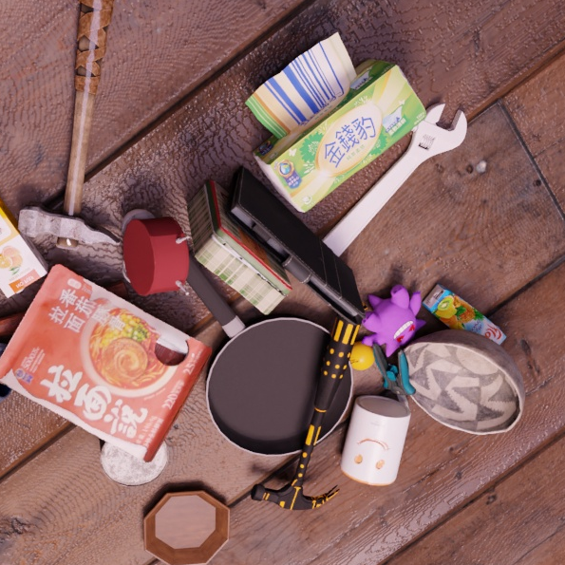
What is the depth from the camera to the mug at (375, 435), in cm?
123.4
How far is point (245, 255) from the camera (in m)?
1.008
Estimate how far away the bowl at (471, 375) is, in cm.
119.8
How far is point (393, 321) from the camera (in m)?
1.161
